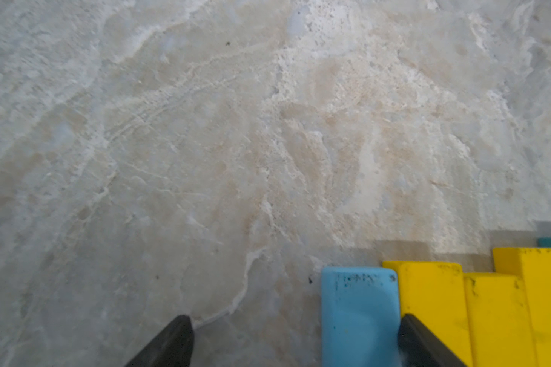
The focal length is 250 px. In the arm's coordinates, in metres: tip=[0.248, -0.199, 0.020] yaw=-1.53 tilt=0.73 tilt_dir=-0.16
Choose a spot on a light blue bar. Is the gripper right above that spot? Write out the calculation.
Light blue bar: at (359, 334)
Going straight down, the gripper lands at: (291, 316)
Gap right in the image: about 0.024 m
Gap up in the image: about -0.004 m
Image right, in the arm's axes = (cos(yaw), sin(yaw)) = (cos(-1.53), sin(-1.53)) = (0.041, -0.999)
Image up, in the arm's axes = (-sin(yaw), cos(yaw)) = (0.999, 0.041)
Move = gap right * image right + gap up * image up = 0.024 * (0.041, -0.999) + (-0.004) * (0.999, 0.041) = (-0.003, -0.024) m
New position = tip + move = (0.248, -0.199) + (-0.003, -0.024) = (0.245, -0.223) m
Length of the move = sqrt((-0.003)^2 + (-0.024)^2) = 0.024 m
Lined up (within 0.02 m)? 0.024 >= 0.02, so no
